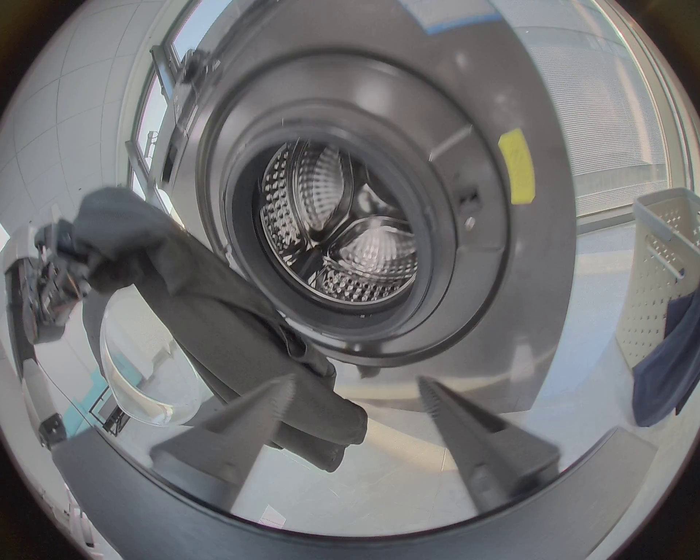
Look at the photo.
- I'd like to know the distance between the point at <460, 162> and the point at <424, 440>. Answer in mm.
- 519 mm
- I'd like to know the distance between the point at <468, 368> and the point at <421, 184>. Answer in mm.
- 265 mm
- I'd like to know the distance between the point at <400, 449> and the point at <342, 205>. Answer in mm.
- 629 mm
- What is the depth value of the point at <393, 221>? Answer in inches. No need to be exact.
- 18 in
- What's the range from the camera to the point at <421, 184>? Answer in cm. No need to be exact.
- 14 cm
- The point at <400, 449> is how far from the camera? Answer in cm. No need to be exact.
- 34 cm
